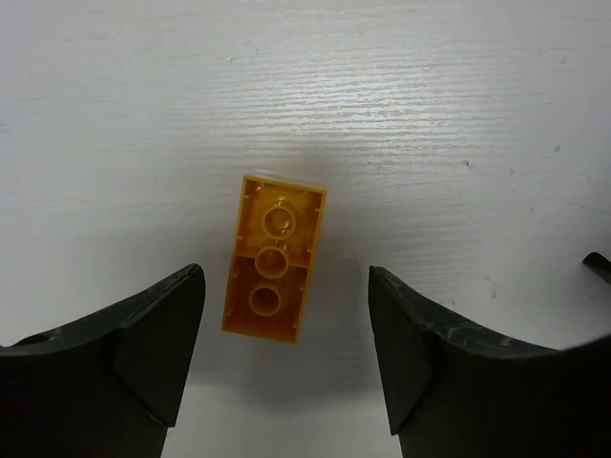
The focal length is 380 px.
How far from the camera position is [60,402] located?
61 mm

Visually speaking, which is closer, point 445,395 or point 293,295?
point 445,395

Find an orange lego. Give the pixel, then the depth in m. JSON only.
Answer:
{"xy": [274, 259], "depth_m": 0.144}

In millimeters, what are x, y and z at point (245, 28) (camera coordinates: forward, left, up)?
(152, 21, 84)

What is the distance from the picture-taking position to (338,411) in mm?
184

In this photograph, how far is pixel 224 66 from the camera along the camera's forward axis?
15.5 centimetres

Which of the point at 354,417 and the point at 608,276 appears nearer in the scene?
the point at 608,276

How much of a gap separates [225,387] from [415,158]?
140 millimetres

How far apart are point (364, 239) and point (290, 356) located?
6.6 centimetres

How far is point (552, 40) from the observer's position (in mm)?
147

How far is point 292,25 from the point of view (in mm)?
151

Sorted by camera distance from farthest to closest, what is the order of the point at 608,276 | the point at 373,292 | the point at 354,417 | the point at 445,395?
1. the point at 354,417
2. the point at 608,276
3. the point at 373,292
4. the point at 445,395

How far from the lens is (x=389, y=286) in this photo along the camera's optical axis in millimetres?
118

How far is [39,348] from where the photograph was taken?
66 millimetres

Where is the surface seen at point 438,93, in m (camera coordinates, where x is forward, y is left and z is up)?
(0.153, -0.058, 0.057)

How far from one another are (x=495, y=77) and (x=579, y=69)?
0.03m

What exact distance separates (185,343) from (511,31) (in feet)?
0.56

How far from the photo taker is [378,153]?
0.521 feet
